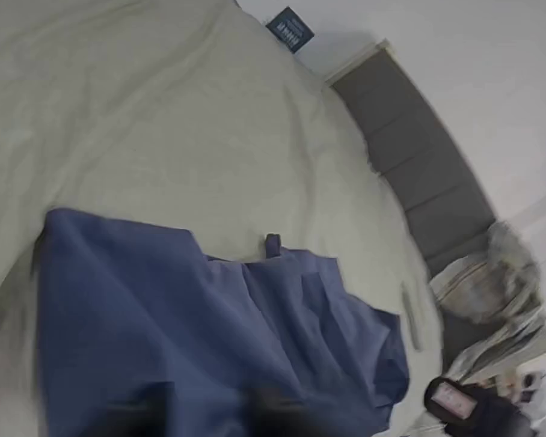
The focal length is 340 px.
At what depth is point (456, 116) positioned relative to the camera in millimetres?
1754

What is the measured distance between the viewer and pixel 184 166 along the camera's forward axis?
282 mm

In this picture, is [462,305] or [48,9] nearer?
[48,9]

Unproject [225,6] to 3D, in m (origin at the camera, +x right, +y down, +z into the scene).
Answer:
(-0.093, -0.519, 0.734)

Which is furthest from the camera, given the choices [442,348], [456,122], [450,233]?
[456,122]

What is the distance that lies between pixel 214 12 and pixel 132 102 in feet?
1.551

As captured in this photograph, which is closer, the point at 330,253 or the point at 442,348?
the point at 330,253

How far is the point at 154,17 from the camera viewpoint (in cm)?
37.4

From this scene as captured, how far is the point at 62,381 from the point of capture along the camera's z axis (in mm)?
119

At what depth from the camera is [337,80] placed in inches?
52.11

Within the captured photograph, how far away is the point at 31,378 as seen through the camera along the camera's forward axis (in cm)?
11.3

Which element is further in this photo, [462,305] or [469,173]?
[469,173]

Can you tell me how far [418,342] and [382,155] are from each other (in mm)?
624

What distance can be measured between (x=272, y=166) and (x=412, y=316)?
53.8cm

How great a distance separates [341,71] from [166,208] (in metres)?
1.300

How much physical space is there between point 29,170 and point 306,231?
1.099 ft

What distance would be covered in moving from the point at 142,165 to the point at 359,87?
3.901 feet

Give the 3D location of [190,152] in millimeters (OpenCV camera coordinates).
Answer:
(-72, -60, 299)

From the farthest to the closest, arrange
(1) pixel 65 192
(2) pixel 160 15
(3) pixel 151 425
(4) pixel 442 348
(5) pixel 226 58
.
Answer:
(4) pixel 442 348 → (5) pixel 226 58 → (2) pixel 160 15 → (1) pixel 65 192 → (3) pixel 151 425

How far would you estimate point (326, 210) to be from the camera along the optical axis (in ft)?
1.746

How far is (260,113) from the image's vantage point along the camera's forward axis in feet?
1.623

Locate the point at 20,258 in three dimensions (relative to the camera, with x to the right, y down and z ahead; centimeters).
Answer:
(-11.8, 1.8, 13.0)

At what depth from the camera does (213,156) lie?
329mm
